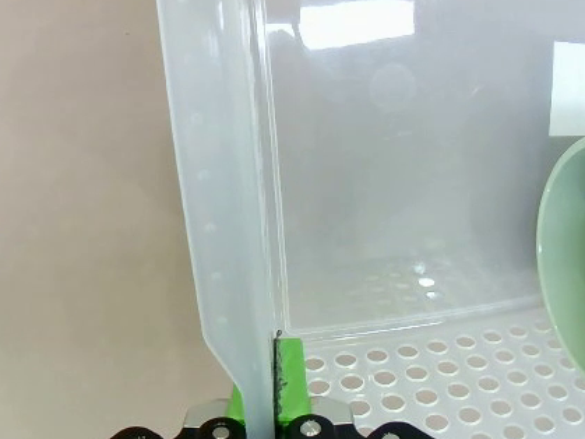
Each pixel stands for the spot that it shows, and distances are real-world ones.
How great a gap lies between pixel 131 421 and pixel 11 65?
0.180 meters

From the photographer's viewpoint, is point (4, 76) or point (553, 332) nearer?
point (4, 76)

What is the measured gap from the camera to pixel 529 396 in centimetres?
18.6

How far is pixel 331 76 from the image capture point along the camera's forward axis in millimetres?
187

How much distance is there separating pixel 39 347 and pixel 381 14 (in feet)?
0.700

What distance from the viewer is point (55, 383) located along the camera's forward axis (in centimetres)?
22.7

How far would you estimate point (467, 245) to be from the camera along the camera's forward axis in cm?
21.7

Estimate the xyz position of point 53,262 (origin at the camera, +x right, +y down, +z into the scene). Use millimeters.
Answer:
(-103, 19, 202)

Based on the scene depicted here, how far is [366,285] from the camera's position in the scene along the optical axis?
22.0 cm

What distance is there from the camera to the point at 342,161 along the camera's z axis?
0.199 meters

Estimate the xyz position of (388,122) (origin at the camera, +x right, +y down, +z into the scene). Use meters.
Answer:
(0.038, -0.038, 0.195)

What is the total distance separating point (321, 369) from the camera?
207 mm

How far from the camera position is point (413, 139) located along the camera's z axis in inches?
7.82

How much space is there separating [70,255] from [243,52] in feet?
0.365

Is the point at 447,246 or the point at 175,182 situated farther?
the point at 447,246

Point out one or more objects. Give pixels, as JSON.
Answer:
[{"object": "basket", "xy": [221, 229]}]

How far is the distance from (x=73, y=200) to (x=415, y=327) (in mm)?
160
